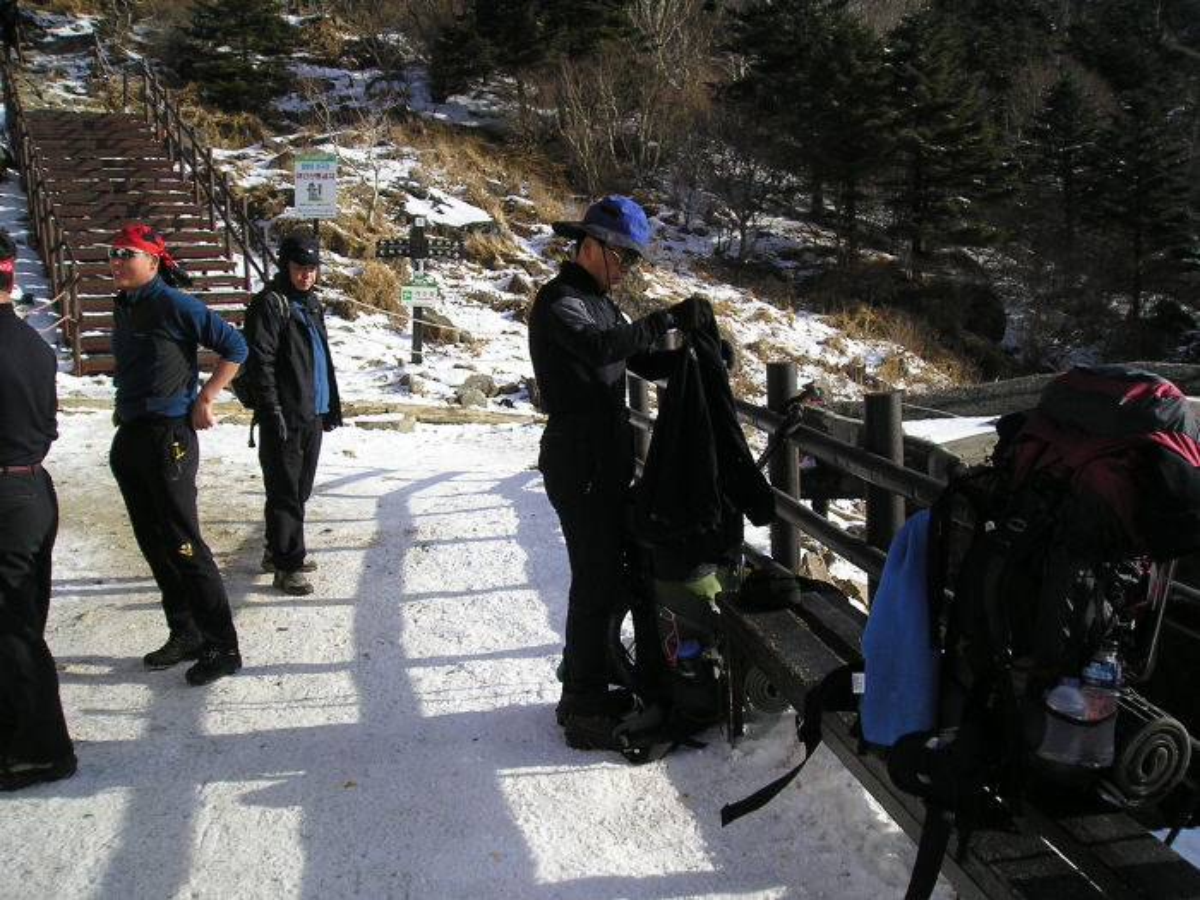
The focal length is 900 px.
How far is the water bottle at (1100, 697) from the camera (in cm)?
181.2
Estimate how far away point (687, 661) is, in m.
3.19
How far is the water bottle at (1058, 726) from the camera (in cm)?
182.4
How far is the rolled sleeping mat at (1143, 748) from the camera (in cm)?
193.8
